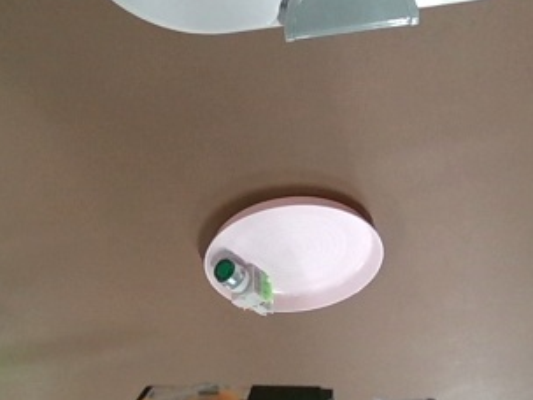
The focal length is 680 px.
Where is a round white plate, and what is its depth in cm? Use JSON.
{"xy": [316, 248], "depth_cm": 70.4}
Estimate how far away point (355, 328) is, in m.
0.85
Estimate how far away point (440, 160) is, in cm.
63.2
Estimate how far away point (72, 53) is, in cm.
49.8
